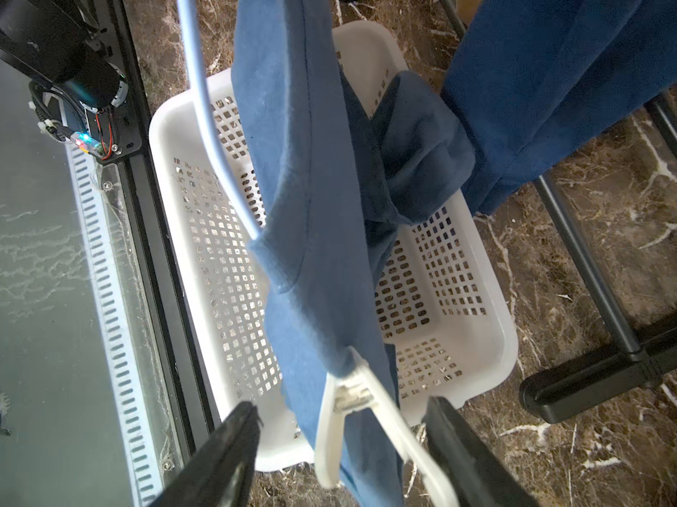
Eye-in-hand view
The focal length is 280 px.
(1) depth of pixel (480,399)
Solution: It's roughly 33.3 centimetres from the lens.
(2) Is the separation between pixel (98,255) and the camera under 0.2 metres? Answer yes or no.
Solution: no
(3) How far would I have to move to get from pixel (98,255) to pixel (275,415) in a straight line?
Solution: I get 32.3 centimetres.
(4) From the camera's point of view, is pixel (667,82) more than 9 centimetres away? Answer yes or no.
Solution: yes
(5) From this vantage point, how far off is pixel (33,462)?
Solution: It's roughly 36.8 centimetres from the lens.
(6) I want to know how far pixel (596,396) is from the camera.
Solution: About 28.6 centimetres.
